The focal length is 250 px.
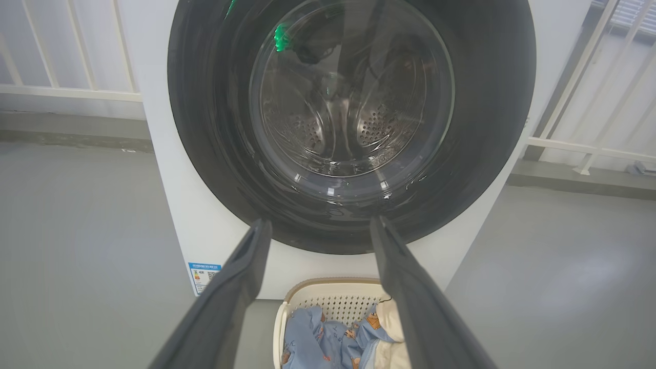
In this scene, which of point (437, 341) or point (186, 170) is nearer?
point (437, 341)

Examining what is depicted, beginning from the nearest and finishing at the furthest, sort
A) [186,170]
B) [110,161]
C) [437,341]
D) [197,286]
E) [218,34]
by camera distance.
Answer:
1. [437,341]
2. [218,34]
3. [186,170]
4. [197,286]
5. [110,161]

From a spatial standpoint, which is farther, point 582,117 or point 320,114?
point 582,117

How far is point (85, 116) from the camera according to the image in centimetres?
118.8

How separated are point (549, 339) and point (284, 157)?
74.4 cm

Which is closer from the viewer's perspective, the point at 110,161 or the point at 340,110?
the point at 340,110

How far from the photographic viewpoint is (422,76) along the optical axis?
36.0 centimetres

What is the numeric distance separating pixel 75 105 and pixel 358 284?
151.3 cm

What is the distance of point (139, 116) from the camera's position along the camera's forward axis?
120.9 cm

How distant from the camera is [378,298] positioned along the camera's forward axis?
518mm

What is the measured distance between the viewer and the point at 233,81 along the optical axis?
0.332m

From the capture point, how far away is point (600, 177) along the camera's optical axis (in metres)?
1.150

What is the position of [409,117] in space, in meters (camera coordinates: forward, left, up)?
(0.403, -0.133, 0.097)

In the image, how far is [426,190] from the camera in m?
0.407

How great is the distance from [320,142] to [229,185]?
6.36 inches

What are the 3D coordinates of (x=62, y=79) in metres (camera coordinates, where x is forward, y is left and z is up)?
(1.020, 1.115, 0.420)

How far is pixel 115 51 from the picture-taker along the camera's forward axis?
3.184 ft

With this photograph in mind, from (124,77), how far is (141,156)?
0.334m

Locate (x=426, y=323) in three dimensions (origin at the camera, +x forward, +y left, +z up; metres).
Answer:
(0.066, -0.026, -0.038)

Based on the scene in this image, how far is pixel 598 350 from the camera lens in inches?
21.57

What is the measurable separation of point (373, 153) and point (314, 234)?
0.567 ft

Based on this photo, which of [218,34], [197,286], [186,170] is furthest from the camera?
[197,286]

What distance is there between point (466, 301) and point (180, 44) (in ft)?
2.604
